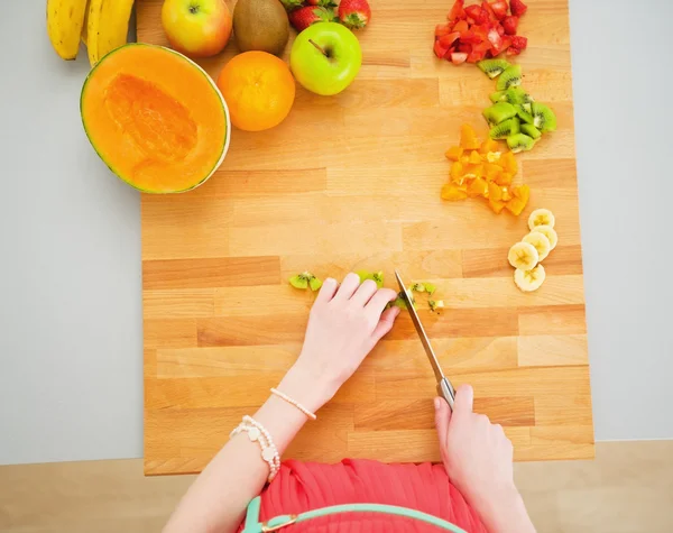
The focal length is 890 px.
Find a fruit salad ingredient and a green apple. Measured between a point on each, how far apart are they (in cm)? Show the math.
Fruit salad ingredient: pixel (154, 118), depth ≈ 83.3 cm
Green apple: pixel (325, 57), depth ≈ 83.7 cm
Offset across the image ≈ 17.0 cm
Depth offset = 83.7 − 83.3 = 0.4 cm
Distance = √(offset across the image² + depth offset²) = √(17.0² + 0.4²) = 17.0 cm
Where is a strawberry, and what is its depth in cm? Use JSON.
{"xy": [310, 17], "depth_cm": 87.2}
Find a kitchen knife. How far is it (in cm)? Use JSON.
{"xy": [427, 346], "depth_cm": 86.2}
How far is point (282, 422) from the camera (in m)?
0.82
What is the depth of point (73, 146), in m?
0.93
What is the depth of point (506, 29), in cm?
89.4
